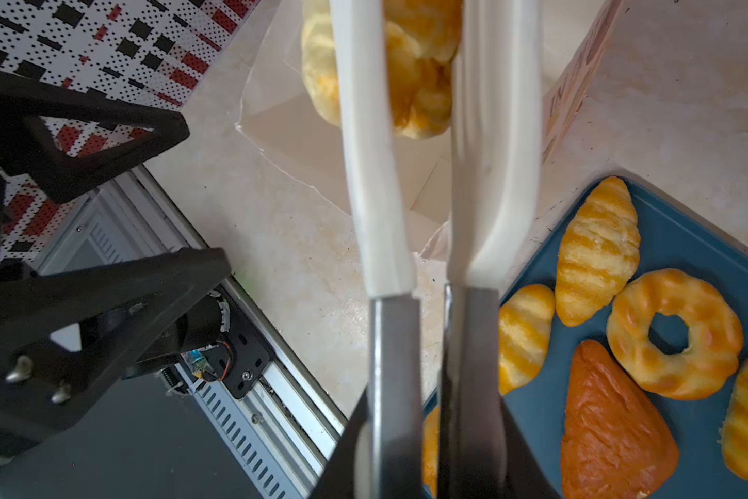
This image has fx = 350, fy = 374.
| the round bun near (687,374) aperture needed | 0.102 metres |
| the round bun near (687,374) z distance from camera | 0.301 metres |
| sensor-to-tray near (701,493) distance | 0.309 metres |
